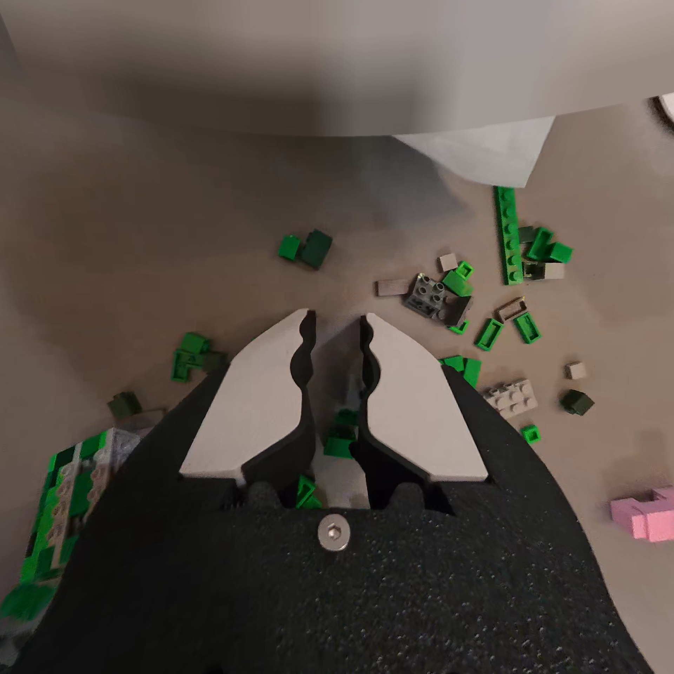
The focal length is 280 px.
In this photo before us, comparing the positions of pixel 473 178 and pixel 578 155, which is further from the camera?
pixel 578 155

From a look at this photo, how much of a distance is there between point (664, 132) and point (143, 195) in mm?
264

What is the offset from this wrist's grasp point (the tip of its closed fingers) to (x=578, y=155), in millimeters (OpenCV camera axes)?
(123, -83, 1)

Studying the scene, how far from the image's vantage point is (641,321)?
0.502 ft

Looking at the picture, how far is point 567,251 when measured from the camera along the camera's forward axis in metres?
0.140

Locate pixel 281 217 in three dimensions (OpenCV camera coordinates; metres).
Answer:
(-0.028, -0.059, 0.141)

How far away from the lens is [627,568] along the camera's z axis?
16.5 cm

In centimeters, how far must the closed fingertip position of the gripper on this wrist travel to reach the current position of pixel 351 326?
0.9

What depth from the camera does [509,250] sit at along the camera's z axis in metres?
0.144

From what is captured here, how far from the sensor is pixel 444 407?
0.079 metres

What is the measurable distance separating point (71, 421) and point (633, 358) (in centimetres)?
29.9

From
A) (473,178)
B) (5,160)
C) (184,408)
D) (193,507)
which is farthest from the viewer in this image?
(5,160)

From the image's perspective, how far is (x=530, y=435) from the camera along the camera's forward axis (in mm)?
155

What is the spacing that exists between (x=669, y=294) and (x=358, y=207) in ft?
0.570

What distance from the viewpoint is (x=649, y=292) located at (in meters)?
0.152

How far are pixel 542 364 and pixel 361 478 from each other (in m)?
0.116

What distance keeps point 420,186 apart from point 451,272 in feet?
0.151

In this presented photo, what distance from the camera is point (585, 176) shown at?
0.476 feet

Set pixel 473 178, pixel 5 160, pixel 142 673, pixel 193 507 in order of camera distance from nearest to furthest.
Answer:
pixel 142 673 < pixel 193 507 < pixel 473 178 < pixel 5 160

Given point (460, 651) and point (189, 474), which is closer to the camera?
point (460, 651)

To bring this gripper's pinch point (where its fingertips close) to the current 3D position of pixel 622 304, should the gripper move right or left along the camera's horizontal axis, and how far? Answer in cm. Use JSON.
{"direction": "right", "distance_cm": 15.3}

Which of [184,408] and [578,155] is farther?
[578,155]

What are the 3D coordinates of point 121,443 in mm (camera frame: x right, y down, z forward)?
(-102, 50, 133)

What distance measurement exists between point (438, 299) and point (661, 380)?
137 millimetres

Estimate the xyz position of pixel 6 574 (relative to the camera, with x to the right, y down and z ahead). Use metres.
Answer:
(-0.174, 0.125, 0.149)

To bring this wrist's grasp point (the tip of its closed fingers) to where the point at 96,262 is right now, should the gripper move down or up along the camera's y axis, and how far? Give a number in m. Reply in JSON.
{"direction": "up", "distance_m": 0.027}

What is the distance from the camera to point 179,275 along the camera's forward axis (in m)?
0.141
